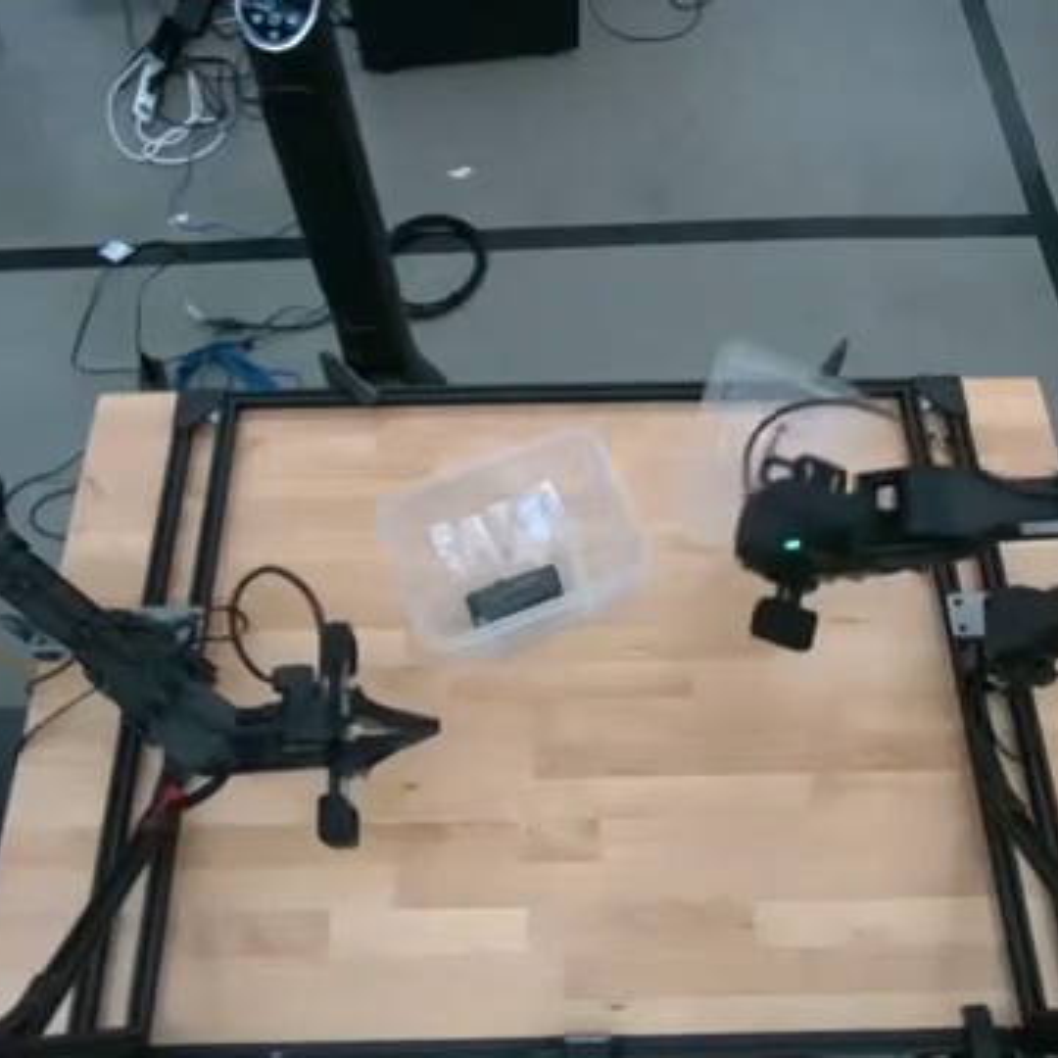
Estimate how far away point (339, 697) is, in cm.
81.7
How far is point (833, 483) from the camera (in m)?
0.904
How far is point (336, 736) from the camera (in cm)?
79.1
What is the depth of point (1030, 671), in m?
0.922
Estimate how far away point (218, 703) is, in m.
0.713
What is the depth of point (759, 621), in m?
0.875
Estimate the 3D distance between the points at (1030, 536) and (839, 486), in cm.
20.9
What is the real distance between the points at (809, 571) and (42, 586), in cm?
64.8
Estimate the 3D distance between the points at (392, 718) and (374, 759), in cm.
4.3
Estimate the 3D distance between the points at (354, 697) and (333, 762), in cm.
5.5
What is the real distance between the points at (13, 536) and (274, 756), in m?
0.264
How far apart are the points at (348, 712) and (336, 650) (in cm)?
5.4
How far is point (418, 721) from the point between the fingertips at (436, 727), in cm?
1.7
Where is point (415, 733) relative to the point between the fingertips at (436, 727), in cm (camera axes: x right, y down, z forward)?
-1.6, 0.3, -1.2
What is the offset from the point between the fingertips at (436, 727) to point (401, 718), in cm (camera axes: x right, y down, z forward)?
-2.9, -1.0, -0.9
